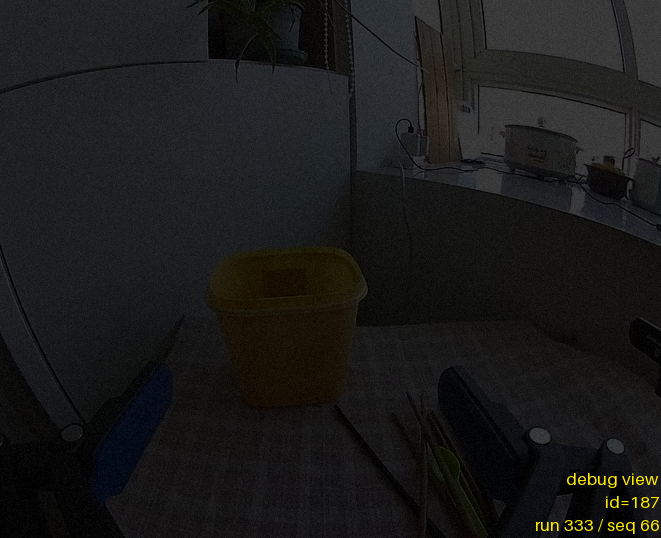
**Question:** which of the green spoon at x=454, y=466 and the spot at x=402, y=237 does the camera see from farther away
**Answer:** The spot at x=402, y=237 is the farther one.

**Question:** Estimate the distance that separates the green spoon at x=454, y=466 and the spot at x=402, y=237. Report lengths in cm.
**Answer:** I get 45.0 cm.

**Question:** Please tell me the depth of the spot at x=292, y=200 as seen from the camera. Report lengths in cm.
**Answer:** 54.6 cm or so.

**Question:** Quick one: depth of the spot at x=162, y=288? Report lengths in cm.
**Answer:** Roughly 40.2 cm from the viewpoint.

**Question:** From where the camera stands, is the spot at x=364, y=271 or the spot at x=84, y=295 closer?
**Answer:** Looks like the spot at x=84, y=295.

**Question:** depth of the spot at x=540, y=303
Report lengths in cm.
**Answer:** 46.1 cm, roughly.

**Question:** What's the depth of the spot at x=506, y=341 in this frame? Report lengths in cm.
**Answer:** 41.0 cm from the camera.

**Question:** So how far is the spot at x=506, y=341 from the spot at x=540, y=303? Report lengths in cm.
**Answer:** My estimate is 12.4 cm.

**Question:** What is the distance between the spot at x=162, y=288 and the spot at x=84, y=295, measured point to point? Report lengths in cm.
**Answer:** The distance is about 11.5 cm.

